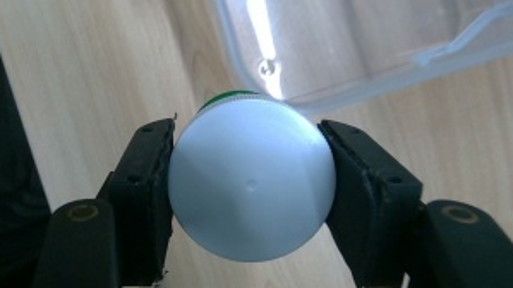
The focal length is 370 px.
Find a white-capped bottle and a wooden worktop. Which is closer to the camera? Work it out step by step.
White-capped bottle: at (249, 177), depth ≈ 8.4 cm
Wooden worktop: at (100, 31), depth ≈ 26.8 cm
Depths: 8.4 < 26.8
Closer: white-capped bottle
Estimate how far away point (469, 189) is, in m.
0.28
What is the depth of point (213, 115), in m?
0.09
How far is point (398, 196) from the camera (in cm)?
6.9
